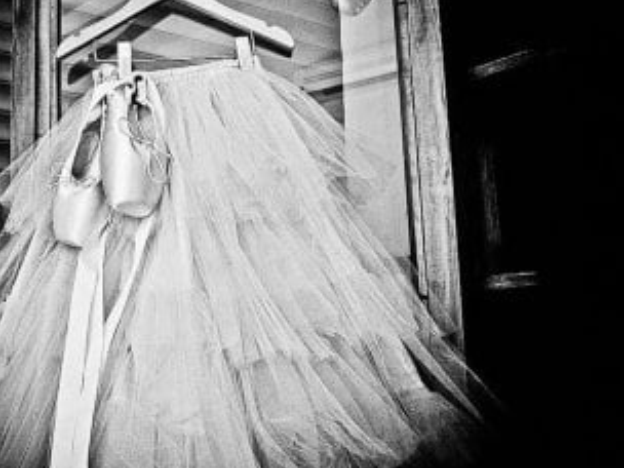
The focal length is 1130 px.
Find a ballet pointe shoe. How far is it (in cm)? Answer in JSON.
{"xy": [81, 189], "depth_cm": 205.5}
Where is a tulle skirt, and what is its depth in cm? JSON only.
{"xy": [216, 331], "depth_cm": 196.2}
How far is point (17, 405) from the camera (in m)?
1.974
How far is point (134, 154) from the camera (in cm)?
205.6
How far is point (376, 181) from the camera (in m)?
2.127
